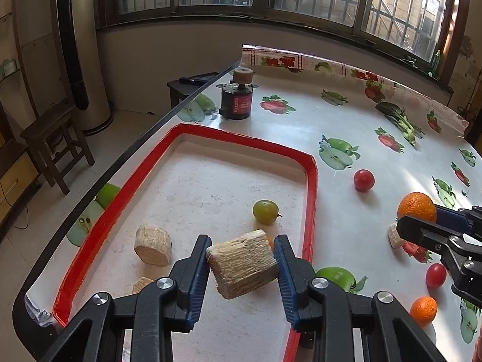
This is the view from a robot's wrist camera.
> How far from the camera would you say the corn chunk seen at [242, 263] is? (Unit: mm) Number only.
102
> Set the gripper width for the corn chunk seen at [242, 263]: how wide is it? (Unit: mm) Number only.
31
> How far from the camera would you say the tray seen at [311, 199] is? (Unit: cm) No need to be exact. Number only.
25
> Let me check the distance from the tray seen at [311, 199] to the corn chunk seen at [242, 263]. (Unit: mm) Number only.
170
